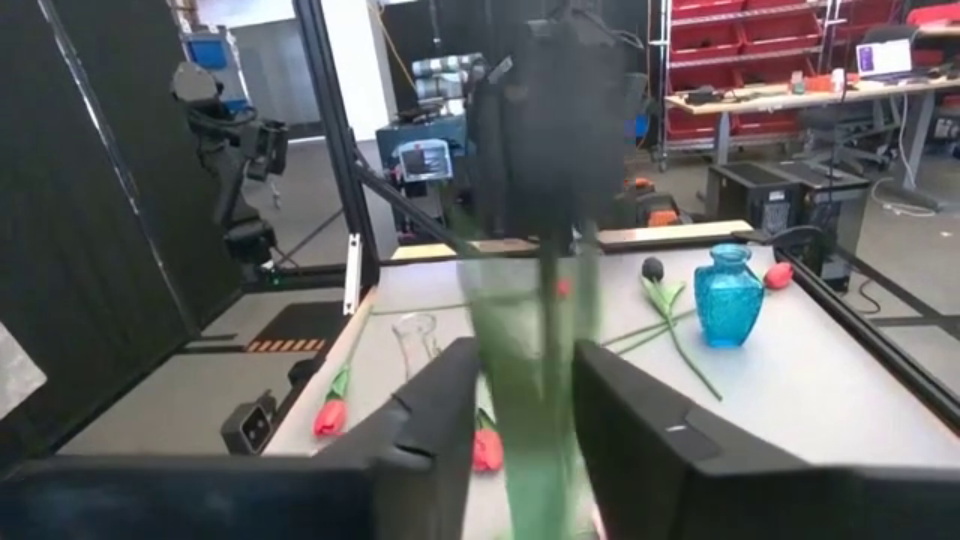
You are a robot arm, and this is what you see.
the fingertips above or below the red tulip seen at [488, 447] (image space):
Above.
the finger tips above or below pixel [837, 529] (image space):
Above.
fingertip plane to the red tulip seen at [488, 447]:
30.4 centimeters.
